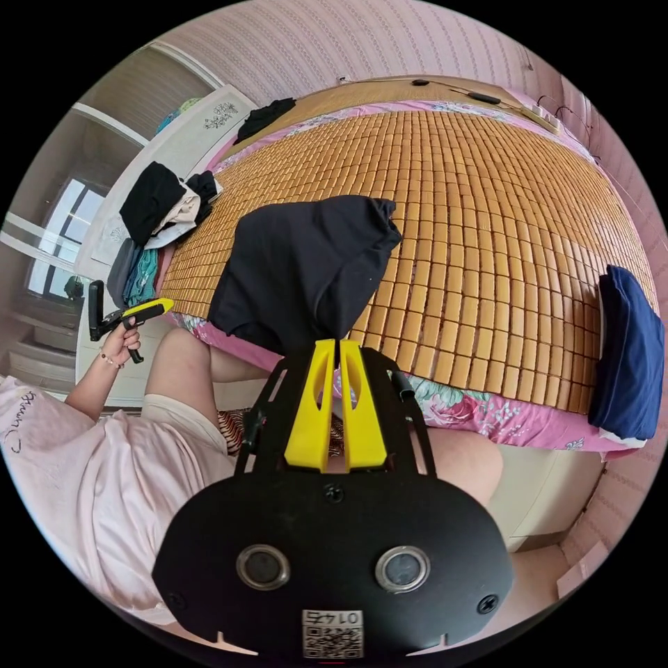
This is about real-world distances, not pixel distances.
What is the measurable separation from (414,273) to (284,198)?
1.226ft

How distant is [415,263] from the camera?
0.242 metres

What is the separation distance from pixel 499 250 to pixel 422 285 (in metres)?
0.132

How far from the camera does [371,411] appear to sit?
7.4cm

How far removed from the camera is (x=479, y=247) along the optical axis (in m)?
0.209

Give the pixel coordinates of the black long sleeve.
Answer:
[306,268]

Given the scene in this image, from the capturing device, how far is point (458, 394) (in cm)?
19.9

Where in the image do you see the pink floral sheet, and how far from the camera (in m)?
(479,417), 0.189 m

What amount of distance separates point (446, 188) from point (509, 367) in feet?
0.975

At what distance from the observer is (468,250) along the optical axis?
214 millimetres

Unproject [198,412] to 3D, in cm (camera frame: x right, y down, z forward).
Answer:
(-27.3, 14.0, 32.0)

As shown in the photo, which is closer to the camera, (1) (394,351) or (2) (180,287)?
(1) (394,351)

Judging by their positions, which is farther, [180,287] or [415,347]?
[180,287]

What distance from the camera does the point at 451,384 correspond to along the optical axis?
0.201m

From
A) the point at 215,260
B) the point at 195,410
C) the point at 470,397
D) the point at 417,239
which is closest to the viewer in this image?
the point at 470,397

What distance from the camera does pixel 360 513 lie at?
3.9 centimetres

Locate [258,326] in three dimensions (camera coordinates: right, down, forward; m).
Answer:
(-0.134, -0.027, 0.323)

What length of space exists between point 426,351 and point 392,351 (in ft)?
0.137

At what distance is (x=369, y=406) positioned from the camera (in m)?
0.076
